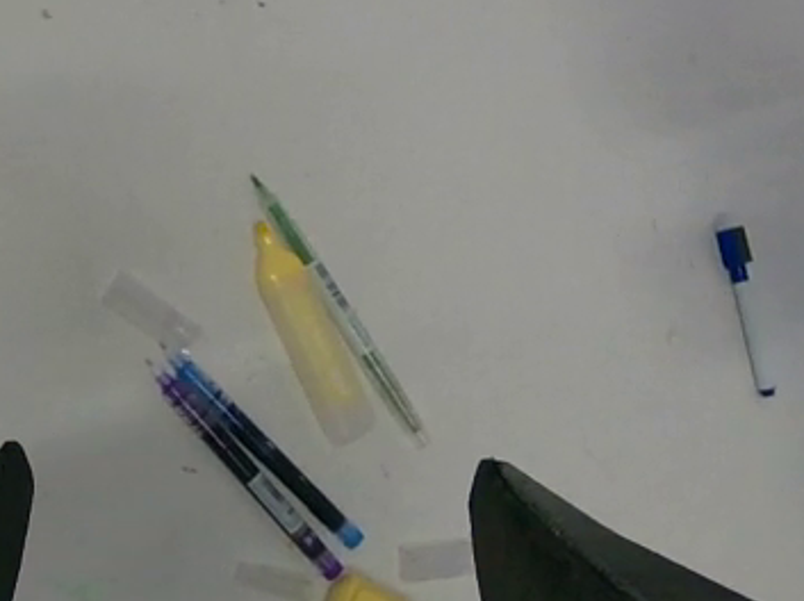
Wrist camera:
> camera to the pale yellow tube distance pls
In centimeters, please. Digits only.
39.4
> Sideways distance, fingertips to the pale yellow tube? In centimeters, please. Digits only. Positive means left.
-2.0
